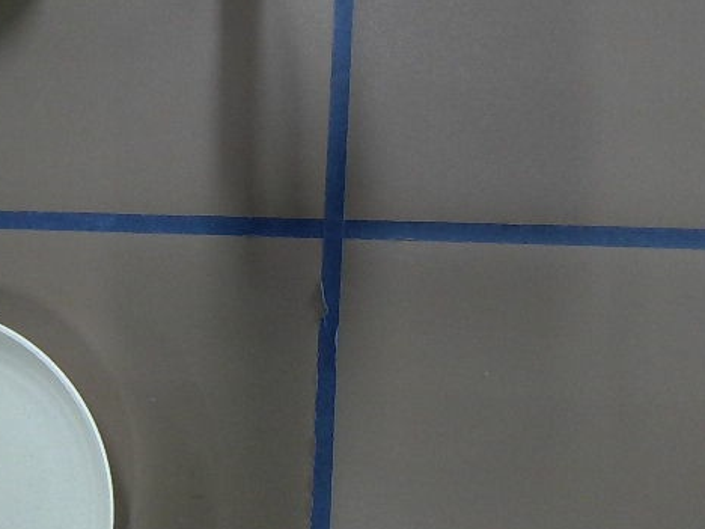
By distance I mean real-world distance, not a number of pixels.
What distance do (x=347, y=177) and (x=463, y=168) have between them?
0.06 metres

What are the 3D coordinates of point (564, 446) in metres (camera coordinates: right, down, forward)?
(0.103, 0.089, 0.343)

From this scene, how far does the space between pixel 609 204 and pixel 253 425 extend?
0.684ft

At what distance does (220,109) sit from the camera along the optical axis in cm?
36.3

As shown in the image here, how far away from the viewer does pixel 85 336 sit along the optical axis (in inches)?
14.17

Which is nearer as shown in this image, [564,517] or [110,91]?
[564,517]

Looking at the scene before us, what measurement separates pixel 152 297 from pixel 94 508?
110 millimetres

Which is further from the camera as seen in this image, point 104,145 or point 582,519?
point 104,145

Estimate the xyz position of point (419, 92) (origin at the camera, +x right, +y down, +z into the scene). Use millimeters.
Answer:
(34, -88, 359)

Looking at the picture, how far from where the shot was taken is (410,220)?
1.162 feet

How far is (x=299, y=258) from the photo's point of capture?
35.5 cm

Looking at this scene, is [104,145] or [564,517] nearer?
[564,517]

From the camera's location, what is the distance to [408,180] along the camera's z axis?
356mm

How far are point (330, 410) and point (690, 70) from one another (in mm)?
246

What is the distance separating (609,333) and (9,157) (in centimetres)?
32.3

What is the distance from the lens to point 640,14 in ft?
1.17

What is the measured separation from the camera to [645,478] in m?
0.34

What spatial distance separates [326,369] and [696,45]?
0.801ft

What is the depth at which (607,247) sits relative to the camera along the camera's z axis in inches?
13.73

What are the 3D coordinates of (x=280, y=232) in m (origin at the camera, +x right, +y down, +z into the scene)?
(-0.037, -0.016, 0.356)

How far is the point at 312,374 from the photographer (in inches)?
13.81
